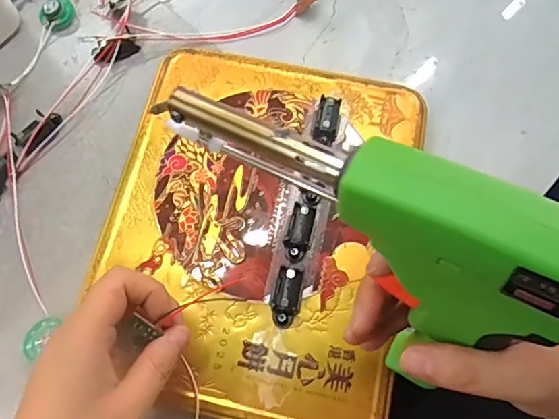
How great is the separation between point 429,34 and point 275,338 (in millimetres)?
258

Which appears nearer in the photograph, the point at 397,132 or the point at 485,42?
the point at 397,132

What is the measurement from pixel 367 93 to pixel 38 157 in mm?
238

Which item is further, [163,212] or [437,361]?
[163,212]

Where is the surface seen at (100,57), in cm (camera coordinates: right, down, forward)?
(-13.4, -11.4, 34.8)

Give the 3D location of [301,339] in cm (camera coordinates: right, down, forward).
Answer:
(1.3, 7.7, 28.0)

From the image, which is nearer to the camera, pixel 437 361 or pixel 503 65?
pixel 437 361

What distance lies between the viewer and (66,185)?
12.78 inches

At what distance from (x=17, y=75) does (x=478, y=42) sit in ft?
1.153

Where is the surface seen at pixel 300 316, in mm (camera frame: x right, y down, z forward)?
(12, 64, 285)

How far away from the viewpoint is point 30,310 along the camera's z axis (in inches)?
11.61

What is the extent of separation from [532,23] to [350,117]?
0.172 meters

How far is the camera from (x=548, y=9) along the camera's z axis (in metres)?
0.373

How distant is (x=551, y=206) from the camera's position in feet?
0.483

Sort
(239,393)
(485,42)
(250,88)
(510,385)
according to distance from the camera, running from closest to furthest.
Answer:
(510,385) < (239,393) < (250,88) < (485,42)

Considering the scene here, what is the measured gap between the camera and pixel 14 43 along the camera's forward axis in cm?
36.1

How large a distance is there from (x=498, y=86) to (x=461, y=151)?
0.204ft

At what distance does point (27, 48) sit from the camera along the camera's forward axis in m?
0.361

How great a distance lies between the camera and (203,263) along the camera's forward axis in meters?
0.294

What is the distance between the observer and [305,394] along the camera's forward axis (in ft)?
0.883

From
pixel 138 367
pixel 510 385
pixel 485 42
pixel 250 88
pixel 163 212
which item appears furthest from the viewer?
pixel 485 42

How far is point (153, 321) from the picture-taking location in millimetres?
234

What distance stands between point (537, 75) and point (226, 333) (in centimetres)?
29.6
